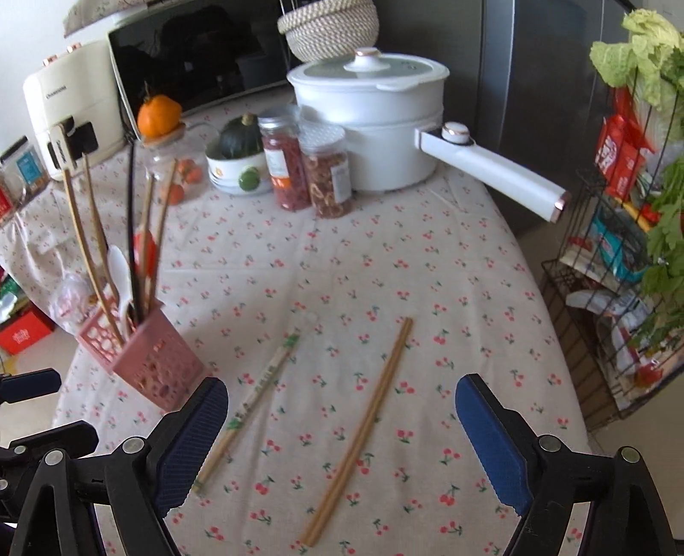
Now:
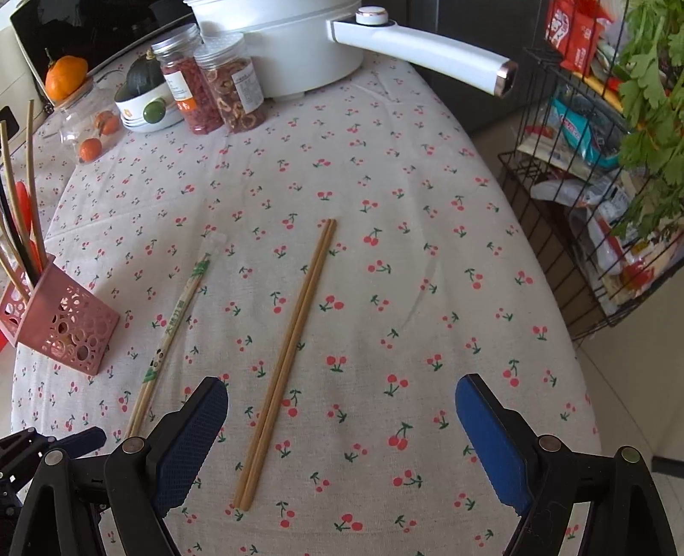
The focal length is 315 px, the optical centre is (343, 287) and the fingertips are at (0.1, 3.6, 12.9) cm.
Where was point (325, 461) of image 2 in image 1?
[387, 510]
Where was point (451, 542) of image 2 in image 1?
out of view
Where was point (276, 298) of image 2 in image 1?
[359, 378]
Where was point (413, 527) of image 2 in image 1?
out of view
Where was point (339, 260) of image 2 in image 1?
[413, 353]
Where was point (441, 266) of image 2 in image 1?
[493, 366]
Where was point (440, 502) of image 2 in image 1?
[473, 547]
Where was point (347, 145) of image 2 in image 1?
[423, 250]
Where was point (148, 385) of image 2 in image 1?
[231, 432]
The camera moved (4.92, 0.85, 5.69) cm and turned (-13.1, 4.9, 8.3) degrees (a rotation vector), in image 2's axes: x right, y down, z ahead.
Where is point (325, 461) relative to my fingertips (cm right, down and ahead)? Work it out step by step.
Same point in image 1: (387, 510)
Lens distortion: too large to triangulate
Depth by eye ~ 18.2 cm
Right of the camera ~ -1.2 cm
Down from the camera ~ 11.3 cm
From the fingertips = (right, down, depth) - fingertips = (-1.2, 11.3, 18.2) - (0.1, 3.6, 12.9) = (-1.3, 7.7, 5.3) cm
Would the fingertips close on that exact spot? no
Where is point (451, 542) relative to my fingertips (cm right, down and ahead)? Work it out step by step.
Same point in image 1: out of view, so can't triangulate
Depth by eye ~ 14.2 cm
Right of the camera ~ 6.9 cm
Down from the camera ~ 16.3 cm
From the fingertips = (right, down, depth) - fingertips = (6.9, 16.3, 14.2) - (0.1, 3.6, 12.9) = (6.8, 12.7, 1.3) cm
Would the fingertips close on that exact spot? no
